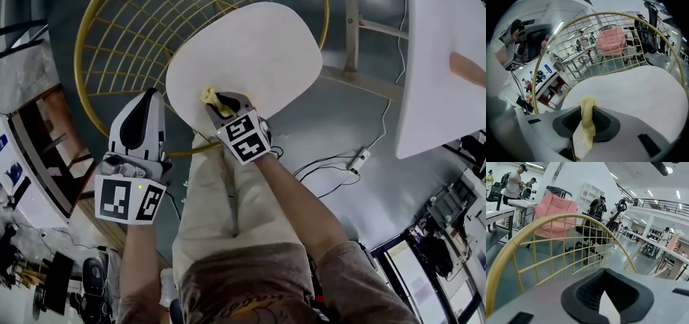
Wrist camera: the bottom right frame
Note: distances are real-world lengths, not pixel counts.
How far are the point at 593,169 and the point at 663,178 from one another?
587.3 cm

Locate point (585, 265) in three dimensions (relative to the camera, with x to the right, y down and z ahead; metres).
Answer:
(-0.033, 0.346, 1.187)

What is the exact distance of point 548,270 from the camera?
35.66 inches

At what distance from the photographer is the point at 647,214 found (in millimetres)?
4208

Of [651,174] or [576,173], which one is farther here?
[651,174]

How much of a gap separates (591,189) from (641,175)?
5.90m

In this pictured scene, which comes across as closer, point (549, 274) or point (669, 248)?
point (669, 248)

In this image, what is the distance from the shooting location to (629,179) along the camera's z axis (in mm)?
5274

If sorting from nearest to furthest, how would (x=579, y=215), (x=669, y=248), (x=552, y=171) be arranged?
(x=579, y=215) < (x=669, y=248) < (x=552, y=171)

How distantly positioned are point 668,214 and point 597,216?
457.7cm

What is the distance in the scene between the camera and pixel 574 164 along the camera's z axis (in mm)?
2147

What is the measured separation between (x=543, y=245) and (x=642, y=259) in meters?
3.06

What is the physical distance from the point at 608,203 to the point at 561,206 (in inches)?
116.14

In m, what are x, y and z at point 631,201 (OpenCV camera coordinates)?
(4.118, -3.940, 5.686)

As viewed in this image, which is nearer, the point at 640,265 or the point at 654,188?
the point at 640,265

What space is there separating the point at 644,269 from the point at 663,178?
7.19 m

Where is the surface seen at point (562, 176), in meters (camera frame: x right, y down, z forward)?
(-1.105, -2.525, 2.305)

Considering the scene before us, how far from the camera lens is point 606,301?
0.28 metres

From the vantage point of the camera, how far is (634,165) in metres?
3.45

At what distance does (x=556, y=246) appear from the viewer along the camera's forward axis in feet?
4.54

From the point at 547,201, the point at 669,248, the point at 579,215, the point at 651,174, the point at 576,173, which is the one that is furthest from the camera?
the point at 651,174

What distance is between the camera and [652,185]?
4.02 meters

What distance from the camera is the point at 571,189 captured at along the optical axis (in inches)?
103.94
